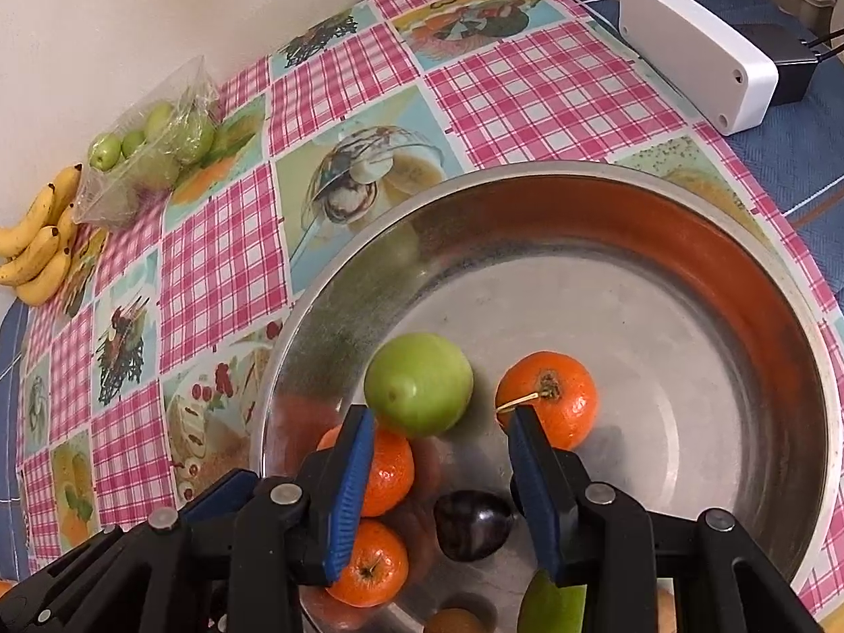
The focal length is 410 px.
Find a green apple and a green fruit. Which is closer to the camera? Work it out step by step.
Green apple: pixel (103, 152), depth ≈ 30.5 cm
Green fruit: pixel (418, 381), depth ≈ 13.2 cm
Depths: 13.2 < 30.5
Answer: green fruit
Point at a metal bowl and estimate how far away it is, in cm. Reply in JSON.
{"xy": [695, 335], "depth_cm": 14.4}
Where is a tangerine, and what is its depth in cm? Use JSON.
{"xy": [565, 402], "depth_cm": 12.7}
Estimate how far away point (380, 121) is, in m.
0.245
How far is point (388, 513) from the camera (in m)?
0.161
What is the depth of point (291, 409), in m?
0.168
